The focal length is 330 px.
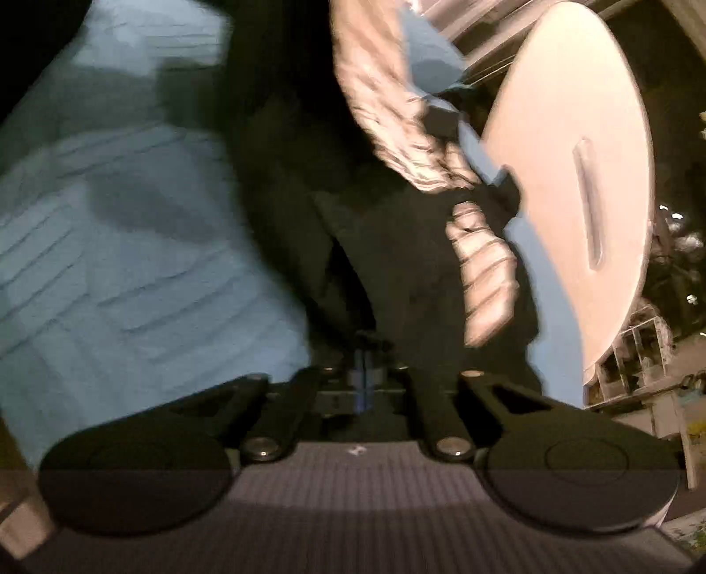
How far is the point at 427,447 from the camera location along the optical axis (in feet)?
0.20

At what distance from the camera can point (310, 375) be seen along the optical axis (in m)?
0.09

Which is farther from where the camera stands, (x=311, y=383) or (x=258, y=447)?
(x=311, y=383)

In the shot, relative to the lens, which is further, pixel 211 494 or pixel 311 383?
pixel 311 383

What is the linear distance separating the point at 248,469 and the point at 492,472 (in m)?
0.04

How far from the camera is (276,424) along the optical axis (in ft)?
0.22

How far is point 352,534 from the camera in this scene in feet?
0.13

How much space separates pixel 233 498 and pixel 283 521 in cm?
1.0

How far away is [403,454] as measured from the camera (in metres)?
0.06

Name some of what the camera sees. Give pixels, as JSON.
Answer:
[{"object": "bed cover", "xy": [133, 221]}]

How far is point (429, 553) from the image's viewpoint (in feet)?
0.12

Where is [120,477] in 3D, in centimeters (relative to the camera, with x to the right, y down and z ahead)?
(-4.5, 3.5, 4.2)

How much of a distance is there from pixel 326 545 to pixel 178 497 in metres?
0.03

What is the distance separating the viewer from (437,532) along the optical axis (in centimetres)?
4.0

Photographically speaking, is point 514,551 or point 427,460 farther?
point 427,460

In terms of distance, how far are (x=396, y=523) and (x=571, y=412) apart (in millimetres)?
50

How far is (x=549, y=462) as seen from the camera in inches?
1.95

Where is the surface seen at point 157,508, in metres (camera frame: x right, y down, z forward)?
(-0.034, 0.036, 0.038)
